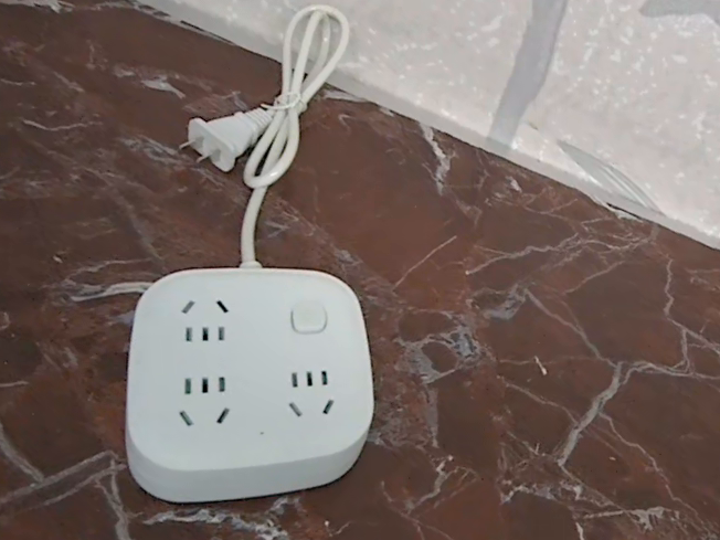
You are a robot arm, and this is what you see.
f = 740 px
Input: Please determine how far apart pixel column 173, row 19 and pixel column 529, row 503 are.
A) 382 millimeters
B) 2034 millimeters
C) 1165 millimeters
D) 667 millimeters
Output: A
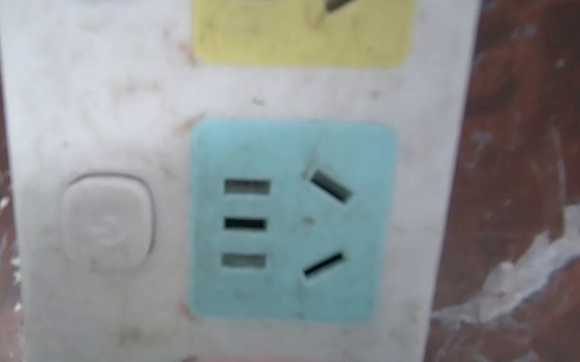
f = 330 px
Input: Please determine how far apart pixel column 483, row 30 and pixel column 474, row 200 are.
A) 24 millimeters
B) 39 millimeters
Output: B
